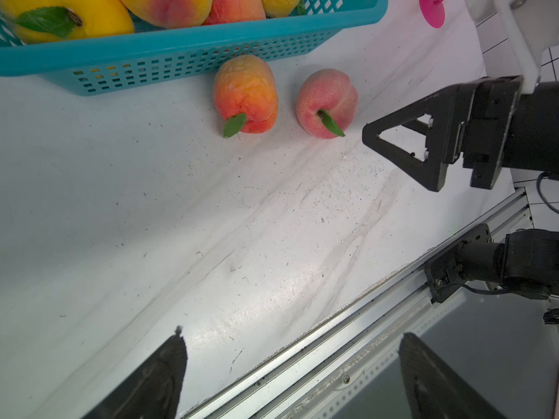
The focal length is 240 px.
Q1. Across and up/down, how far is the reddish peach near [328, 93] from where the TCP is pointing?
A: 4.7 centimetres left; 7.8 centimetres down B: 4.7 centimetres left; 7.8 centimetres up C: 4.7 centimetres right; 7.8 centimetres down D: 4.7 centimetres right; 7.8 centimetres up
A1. D

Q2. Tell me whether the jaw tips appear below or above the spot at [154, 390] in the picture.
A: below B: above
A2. B

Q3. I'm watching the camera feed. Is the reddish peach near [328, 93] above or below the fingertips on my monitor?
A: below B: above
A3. B

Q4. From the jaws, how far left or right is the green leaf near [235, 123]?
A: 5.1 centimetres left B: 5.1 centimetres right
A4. A

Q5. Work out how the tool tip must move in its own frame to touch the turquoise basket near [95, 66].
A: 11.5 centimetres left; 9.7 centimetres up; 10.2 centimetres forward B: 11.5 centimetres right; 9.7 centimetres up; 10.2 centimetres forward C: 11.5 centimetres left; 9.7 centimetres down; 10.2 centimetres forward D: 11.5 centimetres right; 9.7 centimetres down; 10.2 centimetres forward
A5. A

